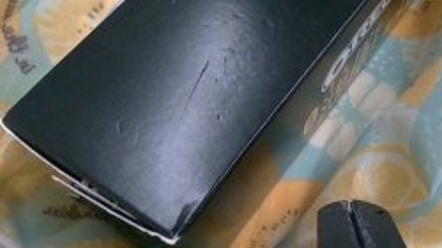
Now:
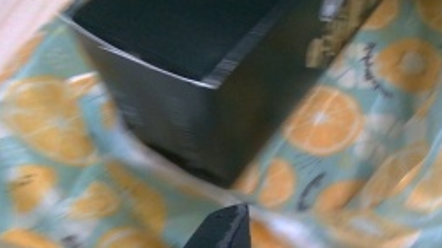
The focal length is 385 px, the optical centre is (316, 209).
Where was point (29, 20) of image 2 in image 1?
out of view
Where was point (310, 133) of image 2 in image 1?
hidden
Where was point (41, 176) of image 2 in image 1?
out of view
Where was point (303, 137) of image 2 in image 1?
hidden
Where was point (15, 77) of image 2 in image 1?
out of view
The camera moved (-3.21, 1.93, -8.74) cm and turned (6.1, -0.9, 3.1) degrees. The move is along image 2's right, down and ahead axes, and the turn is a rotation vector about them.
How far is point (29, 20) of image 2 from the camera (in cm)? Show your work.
Match in image 1: out of view, so can't triangulate
Depth by eye ≈ 26.5 cm
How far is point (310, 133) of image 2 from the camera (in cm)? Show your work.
Match in image 1: hidden, so can't triangulate
Depth by eye ≈ 23.6 cm
